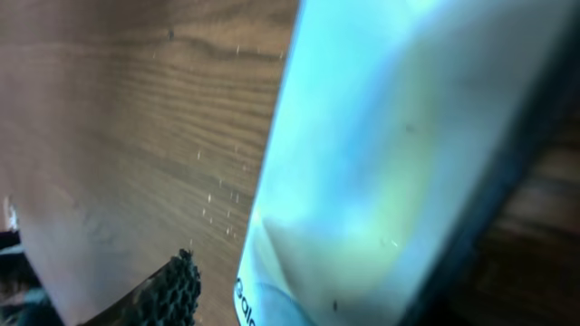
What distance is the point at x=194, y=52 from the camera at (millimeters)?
I'd estimate 142 mm.

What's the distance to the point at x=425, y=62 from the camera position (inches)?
3.1 in.

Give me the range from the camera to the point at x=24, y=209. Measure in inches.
Depth: 21.7 in.

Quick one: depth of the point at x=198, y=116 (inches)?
Around 5.8 in.

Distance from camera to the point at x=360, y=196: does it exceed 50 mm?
yes

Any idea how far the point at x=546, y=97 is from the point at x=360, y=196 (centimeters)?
Around 5.2 cm, point to point.

